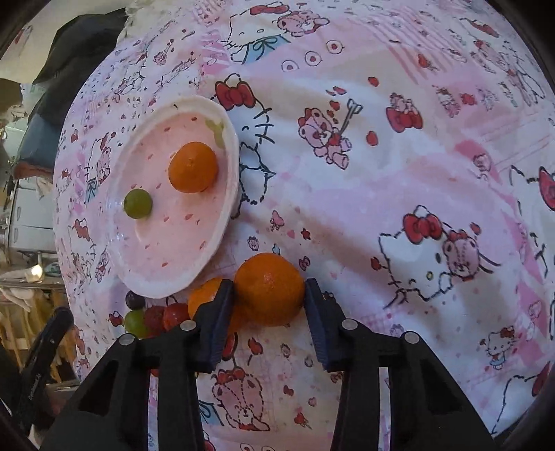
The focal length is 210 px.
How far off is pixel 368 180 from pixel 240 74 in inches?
5.45

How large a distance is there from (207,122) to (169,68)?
0.580 ft

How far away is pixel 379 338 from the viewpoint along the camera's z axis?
0.221 ft

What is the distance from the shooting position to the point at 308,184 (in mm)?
132

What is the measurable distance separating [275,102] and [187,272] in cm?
14.9

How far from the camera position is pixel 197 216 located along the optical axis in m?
0.182

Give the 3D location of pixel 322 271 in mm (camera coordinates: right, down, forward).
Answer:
(32, 25, 126)

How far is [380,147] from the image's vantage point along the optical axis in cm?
11.8

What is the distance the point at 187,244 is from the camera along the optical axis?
7.09 inches

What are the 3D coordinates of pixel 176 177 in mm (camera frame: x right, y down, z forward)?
(-74, -43, 157)

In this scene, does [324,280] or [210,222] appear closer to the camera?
[324,280]

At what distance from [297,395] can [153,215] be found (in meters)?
0.213

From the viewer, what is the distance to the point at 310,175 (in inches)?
5.33

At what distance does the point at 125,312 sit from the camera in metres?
0.207

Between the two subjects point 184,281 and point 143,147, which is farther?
point 143,147

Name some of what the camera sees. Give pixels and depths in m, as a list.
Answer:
- pink plate (156,274): 0.183 m
- green grape (138,204): 0.191 m
- small orange (193,167): 0.151 m

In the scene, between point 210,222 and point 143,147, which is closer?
point 210,222

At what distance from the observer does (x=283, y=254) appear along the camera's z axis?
141 millimetres
